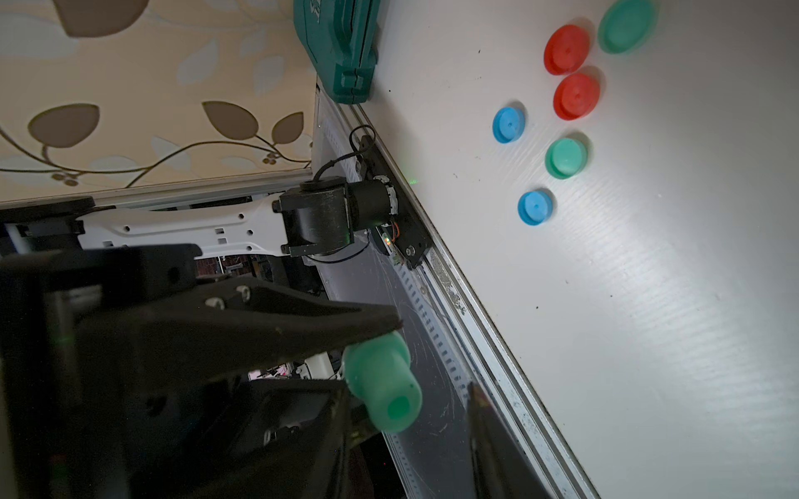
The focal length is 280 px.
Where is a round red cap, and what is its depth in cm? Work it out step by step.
Pixel: (567, 49)
Opposite edges: (548, 41), (585, 60)
Apparent size = √((585 - 548)² + (60 - 41)²) = 42 px
True size ≈ 2.7 cm
Distance from the camera = focal length · true size / apparent size = 280 · 2.7 / 42 = 18.0 cm
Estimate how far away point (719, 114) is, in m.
0.13
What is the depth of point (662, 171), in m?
0.16
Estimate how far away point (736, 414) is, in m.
0.16
